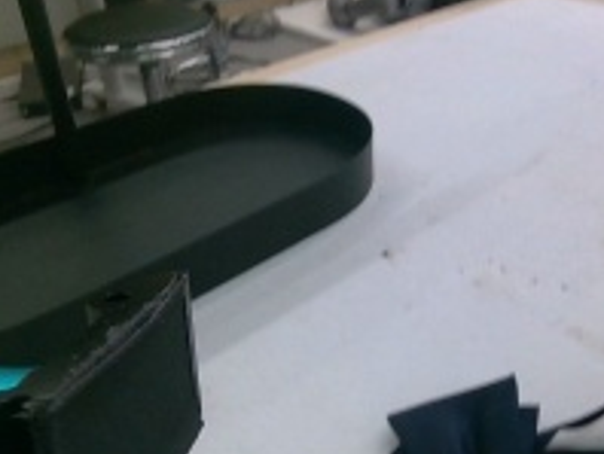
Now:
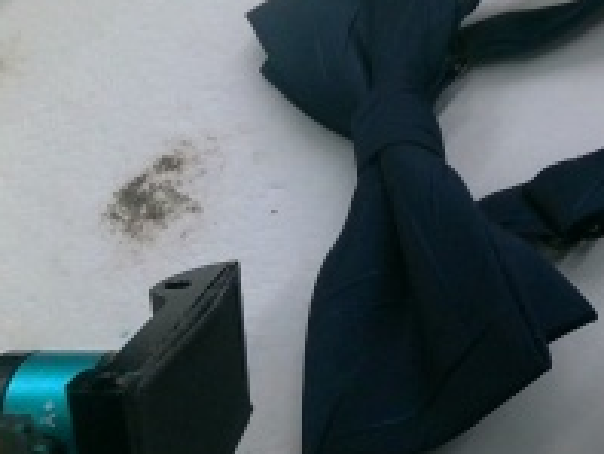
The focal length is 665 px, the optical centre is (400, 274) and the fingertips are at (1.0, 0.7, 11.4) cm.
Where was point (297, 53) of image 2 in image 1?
[426, 453]
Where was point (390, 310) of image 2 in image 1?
out of view
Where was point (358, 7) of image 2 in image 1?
[467, 428]
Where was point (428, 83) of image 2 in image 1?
out of view
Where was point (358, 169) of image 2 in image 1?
out of view
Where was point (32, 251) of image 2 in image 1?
out of view
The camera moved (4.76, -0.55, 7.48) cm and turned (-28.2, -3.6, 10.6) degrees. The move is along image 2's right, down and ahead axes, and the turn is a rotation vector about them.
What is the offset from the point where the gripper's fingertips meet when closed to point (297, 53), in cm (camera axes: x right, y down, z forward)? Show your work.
In image 1: (426, 453)
Lens distortion: small
With the camera's turn undone = (426, 453) rotated by (28.2, 3.6, -10.6) degrees = (470, 109)
Disparity in x = 470 - 297 = 173 px
Pixels from centre = 470 - 400 = 70 px
Depth = (focal length * move right - pixels from centre * move ahead) / disparity = (665 * 4.76 - 70 * 7.48) / 173 = (3165.4 - 523.6) / 173 = 2641.8 / 173 = 15.3 cm
Right of the camera = (x - centre x) * depth / focal length = (297 - 400) * 15.3 / 665 = -2.4 cm
Down from the camera = (y - centre y) * depth / focal length = (53 - 274) * 15.3 / 665 = -5.1 cm
From the fingertips = (right, down, depth) - fingertips = (-2.4, -5.1, 15.3) - (1.0, 0.7, 11.4) = (-3.4, -5.8, 3.9) cm
Between the fingers? no
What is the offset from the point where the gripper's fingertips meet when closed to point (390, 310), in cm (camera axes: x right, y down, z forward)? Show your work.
In image 1: out of view, so can't triangulate
Estimated depth ~ 10.0 cm
Right of the camera = (x - centre x) * depth / focal length = (390 - 400) * 10.0 / 665 = -0.2 cm
Down from the camera = (y - centre y) * depth / focal length = (310 - 274) * 10.0 / 665 = 0.5 cm
From the fingertips = (right, down, depth) - fingertips = (-0.2, 0.5, 10.0) - (1.0, 0.7, 11.4) = (-1.2, -0.2, -1.4) cm
Between the fingers? yes
